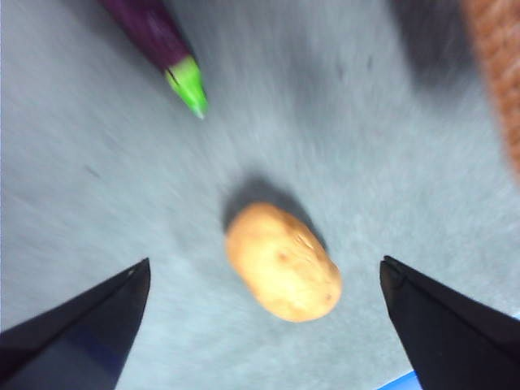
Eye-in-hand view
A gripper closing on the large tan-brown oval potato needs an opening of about 0.055 m.
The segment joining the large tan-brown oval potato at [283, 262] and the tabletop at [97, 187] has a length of 0.141 m.
